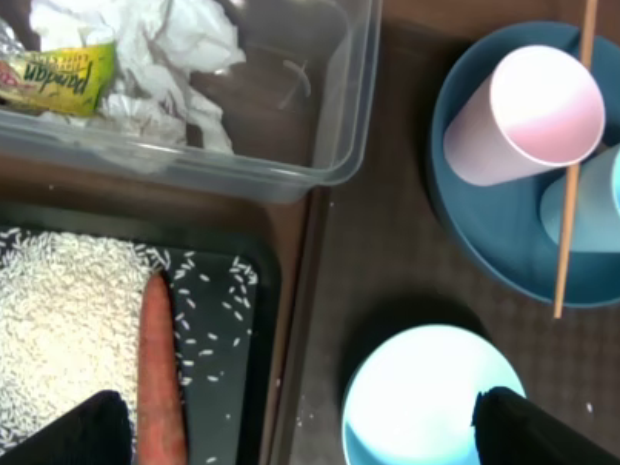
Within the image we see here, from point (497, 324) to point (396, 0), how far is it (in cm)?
25.9

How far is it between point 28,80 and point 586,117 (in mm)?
342

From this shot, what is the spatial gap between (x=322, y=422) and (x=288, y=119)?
208 mm

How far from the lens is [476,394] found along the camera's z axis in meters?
0.34

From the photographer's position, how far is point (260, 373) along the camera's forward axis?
0.32m

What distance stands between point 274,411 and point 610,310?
0.27 metres

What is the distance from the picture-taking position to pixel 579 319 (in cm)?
37.7

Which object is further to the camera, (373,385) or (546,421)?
(373,385)

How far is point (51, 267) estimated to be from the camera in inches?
11.98

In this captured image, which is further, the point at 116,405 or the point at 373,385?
the point at 373,385

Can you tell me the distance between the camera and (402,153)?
1.213 feet

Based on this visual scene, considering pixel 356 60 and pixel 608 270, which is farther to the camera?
pixel 608 270

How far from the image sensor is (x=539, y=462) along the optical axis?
0.07 m

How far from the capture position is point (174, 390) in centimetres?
29.1

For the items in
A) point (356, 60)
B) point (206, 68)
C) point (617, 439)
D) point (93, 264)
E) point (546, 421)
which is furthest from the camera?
point (617, 439)

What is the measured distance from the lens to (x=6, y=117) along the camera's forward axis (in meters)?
0.23

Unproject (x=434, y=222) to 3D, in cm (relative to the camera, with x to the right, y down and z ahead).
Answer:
(9.0, -0.7, 36.5)

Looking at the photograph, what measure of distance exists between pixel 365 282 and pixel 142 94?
18.8cm

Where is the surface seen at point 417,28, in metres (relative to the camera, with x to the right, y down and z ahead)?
(0.084, -0.159, 0.392)

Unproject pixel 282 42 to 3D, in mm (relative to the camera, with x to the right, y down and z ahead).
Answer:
(-20, -133, 352)

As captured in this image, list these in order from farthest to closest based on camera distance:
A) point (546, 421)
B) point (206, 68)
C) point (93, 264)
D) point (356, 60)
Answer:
point (206, 68)
point (93, 264)
point (356, 60)
point (546, 421)

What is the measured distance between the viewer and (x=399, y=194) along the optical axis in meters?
0.36

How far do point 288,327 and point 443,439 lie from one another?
129mm
